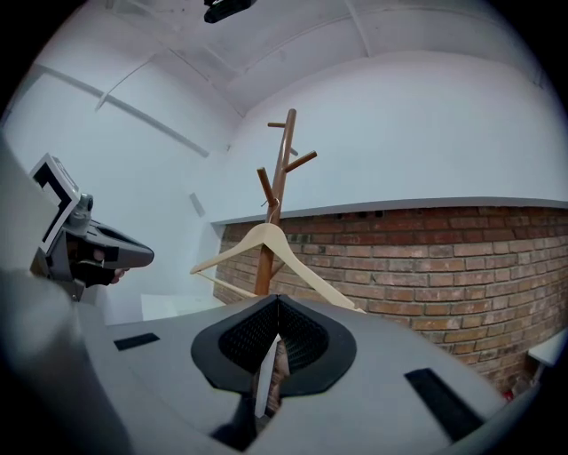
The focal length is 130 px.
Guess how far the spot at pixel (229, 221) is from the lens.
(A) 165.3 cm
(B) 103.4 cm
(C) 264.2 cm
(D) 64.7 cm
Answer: B
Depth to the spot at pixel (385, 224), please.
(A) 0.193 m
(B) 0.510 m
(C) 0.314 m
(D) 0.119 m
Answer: B
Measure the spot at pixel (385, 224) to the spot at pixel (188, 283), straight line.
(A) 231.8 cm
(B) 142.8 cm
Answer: B
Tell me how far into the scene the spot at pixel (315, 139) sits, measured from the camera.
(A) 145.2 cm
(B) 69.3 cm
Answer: B
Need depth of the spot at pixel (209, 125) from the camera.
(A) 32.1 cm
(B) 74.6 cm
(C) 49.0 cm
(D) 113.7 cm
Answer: D
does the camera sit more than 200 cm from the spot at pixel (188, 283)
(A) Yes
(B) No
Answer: B
